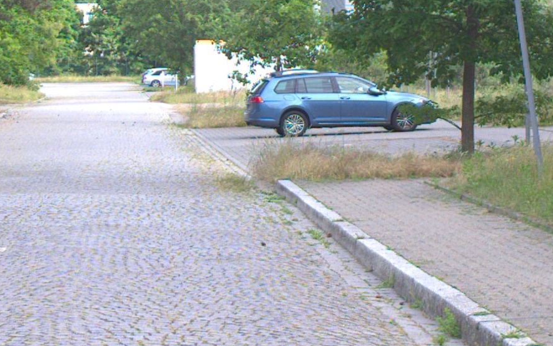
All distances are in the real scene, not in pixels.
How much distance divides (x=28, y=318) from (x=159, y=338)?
1.06 m

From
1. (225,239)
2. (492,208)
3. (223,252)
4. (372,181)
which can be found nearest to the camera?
(223,252)

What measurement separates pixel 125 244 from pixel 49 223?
2419 mm

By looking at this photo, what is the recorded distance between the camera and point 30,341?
1194 centimetres

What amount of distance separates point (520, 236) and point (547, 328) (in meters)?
6.34

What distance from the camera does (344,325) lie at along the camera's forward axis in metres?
13.4

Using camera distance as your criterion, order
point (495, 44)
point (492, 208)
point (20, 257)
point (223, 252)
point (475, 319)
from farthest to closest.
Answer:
point (495, 44) > point (492, 208) > point (223, 252) > point (20, 257) > point (475, 319)

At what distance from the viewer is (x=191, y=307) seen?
45.7 ft

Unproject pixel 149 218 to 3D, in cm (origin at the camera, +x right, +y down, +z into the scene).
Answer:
(-132, 47, 2231)

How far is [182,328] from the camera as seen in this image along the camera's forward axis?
1275cm

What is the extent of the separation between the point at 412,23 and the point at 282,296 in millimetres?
14123

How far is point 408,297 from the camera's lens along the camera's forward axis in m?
15.7

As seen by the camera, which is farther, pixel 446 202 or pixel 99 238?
pixel 446 202

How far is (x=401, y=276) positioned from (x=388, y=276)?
61cm

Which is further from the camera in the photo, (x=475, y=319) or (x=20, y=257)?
(x=20, y=257)

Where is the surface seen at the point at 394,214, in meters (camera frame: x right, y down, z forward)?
(1.18, 0.41, 21.55)

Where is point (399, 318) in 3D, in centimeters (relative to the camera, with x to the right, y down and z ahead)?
(80, 95, 1415)

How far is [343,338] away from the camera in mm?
12660

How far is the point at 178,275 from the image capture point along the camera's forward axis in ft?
52.7

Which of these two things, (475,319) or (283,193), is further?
(283,193)

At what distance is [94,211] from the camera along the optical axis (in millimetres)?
22991

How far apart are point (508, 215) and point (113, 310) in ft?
26.9

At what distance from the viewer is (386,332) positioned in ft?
43.7
